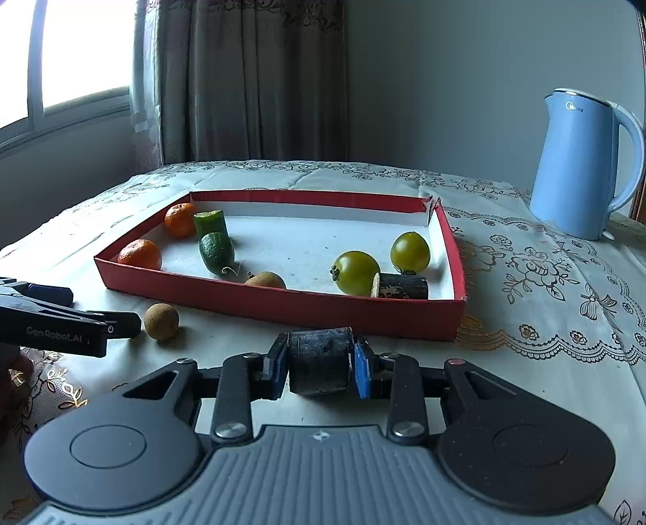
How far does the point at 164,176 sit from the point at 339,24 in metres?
1.089

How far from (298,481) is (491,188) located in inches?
24.41

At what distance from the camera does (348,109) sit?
1.245m

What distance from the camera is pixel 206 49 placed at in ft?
2.276

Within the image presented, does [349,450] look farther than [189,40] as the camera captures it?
No

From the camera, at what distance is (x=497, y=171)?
0.935 metres

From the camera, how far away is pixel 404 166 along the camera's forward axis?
1.193 metres

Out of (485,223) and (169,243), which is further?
(485,223)

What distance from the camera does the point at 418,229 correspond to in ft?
1.084

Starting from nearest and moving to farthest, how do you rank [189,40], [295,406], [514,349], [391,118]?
[295,406], [514,349], [189,40], [391,118]

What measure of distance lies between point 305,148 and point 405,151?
42.8 cm

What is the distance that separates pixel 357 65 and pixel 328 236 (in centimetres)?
118.9

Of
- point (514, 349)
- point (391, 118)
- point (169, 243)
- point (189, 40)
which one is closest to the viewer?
point (514, 349)

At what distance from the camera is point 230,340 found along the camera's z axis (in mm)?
194

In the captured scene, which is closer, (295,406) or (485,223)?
(295,406)

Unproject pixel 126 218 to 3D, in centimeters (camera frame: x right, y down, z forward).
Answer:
(-30.8, -7.9, 40.4)

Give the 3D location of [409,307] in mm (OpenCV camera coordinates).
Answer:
(54, 24, 176)

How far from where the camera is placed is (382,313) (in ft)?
0.597

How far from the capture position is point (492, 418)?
0.054m

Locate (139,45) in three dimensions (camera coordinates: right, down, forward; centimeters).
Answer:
(-57.3, -70.8, 62.9)

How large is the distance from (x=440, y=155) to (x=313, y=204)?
0.936 metres

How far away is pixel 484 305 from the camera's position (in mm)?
221

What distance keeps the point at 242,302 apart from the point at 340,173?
41.9 cm
